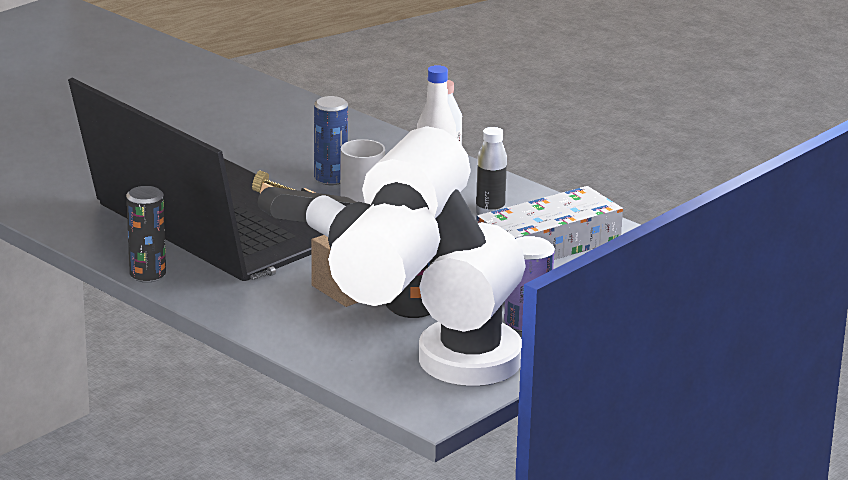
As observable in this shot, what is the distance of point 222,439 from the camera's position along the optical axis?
187.18 inches

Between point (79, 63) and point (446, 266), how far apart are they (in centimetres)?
126.3

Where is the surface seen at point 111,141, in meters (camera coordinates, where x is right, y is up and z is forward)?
(-0.466, 0.147, 3.463)

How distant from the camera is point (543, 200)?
3.51 m

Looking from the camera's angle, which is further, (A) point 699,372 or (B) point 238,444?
(B) point 238,444

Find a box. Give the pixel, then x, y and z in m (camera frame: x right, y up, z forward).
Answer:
[562, 220], at (0.206, 0.029, 3.450)

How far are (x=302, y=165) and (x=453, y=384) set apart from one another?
726 mm

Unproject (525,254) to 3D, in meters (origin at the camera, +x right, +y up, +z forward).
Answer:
(0.140, -0.020, 3.204)

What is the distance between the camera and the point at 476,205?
3588 mm

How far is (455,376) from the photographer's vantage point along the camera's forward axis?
122.58 inches

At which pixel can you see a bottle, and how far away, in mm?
(491, 172), 3543 mm

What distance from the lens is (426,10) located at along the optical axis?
690.5 cm

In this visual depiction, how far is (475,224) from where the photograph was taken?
10.145 feet

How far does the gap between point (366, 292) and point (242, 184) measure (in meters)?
0.71

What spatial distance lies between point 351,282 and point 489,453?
180.1 cm

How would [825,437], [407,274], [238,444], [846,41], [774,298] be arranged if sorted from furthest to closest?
[846,41] → [238,444] → [825,437] → [774,298] → [407,274]

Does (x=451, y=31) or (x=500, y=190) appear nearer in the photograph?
(x=500, y=190)

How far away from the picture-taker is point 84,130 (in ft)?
11.52

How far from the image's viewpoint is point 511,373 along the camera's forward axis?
3.14 metres
